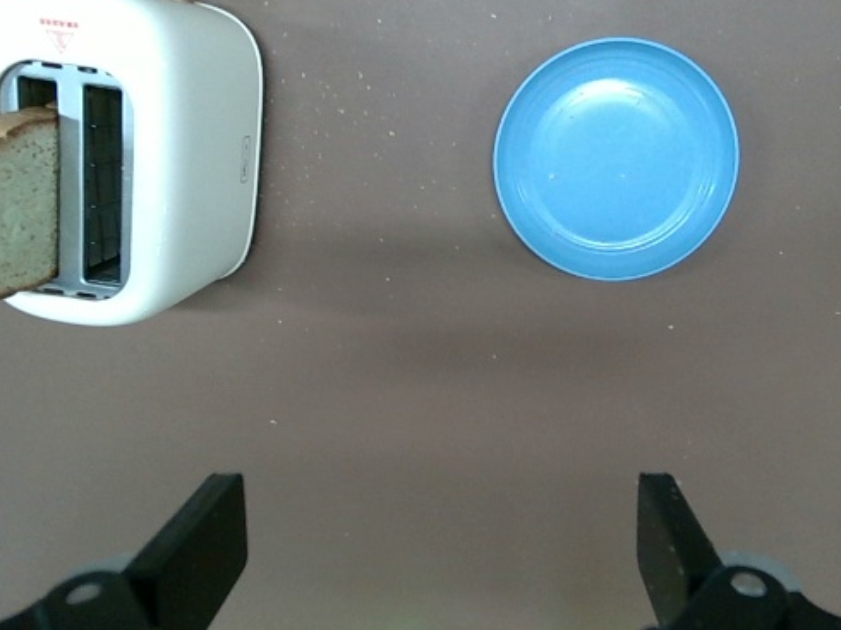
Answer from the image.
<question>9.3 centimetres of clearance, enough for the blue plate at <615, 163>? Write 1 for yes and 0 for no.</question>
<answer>0</answer>
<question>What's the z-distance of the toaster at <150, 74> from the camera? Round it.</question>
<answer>Approx. 41 centimetres</answer>
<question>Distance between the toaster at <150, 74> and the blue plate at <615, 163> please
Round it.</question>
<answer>Approx. 35 centimetres</answer>
